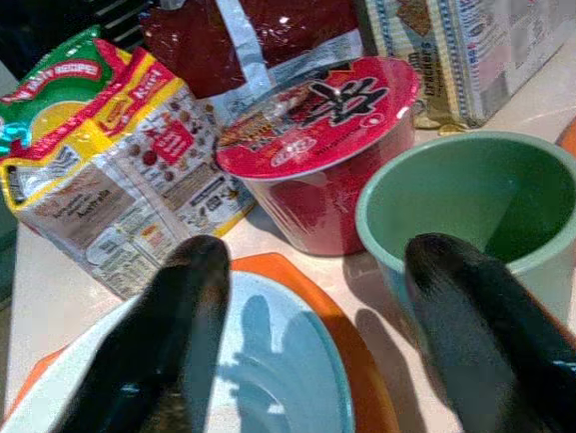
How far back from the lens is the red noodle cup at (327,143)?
0.22 meters
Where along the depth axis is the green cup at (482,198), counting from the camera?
0.20 meters
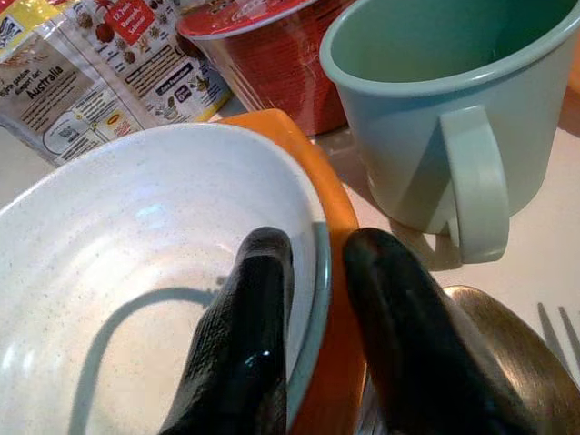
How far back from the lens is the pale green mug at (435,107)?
0.11 meters
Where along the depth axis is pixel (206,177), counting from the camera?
0.17 meters
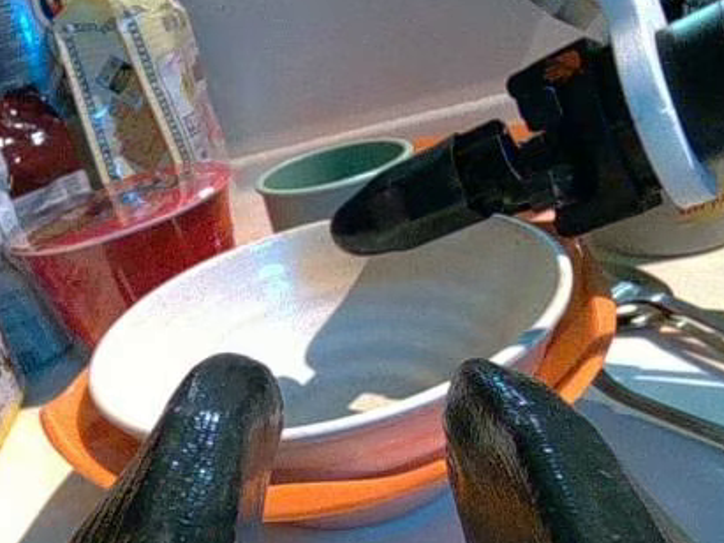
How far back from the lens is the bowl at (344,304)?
0.30 meters
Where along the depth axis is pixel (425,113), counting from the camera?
0.65 meters
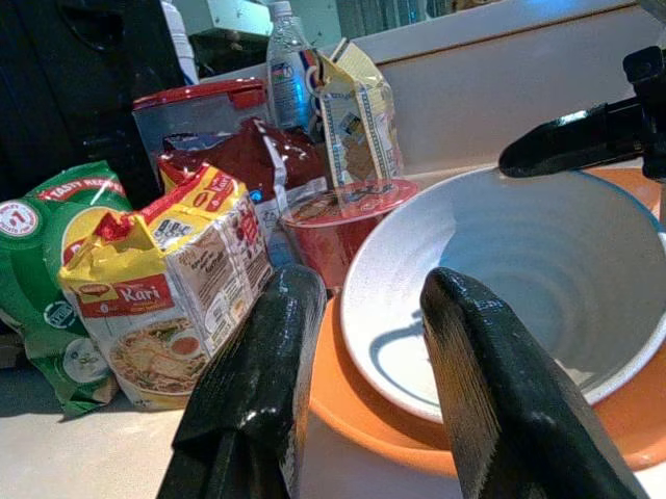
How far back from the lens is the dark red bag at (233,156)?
0.41 meters
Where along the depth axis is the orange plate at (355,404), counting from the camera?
0.20 meters
